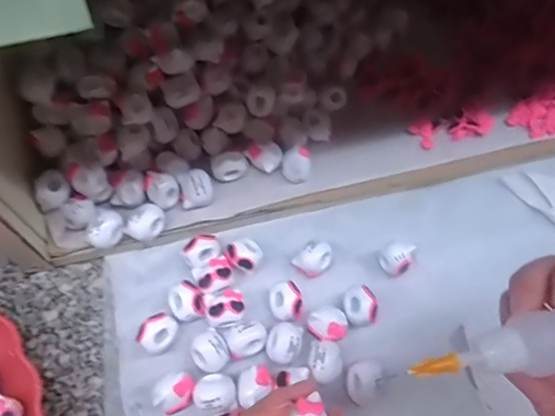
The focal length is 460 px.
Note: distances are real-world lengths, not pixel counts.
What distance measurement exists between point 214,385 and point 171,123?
0.572 ft

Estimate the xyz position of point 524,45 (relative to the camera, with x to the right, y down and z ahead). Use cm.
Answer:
(21.1, -13.9, 39.7)

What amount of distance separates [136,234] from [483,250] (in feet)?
0.814

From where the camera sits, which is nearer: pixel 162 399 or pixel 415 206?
pixel 162 399

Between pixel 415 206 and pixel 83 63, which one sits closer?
pixel 83 63

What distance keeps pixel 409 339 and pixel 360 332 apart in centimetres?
3.4

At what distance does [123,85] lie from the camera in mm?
309

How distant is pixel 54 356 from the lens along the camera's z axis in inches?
11.64

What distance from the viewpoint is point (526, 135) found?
14.45 inches

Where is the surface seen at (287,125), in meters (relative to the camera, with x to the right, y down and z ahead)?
(0.008, -0.063, 0.350)

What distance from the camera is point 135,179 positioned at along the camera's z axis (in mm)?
315

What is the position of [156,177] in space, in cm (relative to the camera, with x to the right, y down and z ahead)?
(-8.1, -2.0, 30.9)

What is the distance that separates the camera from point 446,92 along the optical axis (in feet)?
1.233

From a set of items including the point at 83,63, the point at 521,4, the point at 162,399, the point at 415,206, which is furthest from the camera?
the point at 521,4

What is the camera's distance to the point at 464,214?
0.346 m

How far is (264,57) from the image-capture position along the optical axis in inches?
13.72

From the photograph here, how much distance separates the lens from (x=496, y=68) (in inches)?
15.21

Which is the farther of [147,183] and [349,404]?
[147,183]

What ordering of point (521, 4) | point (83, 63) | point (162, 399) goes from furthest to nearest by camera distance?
point (521, 4)
point (83, 63)
point (162, 399)

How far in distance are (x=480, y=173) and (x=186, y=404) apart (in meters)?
0.266

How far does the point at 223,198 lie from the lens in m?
0.329

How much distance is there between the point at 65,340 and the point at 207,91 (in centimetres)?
19.2

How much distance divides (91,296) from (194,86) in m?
0.161
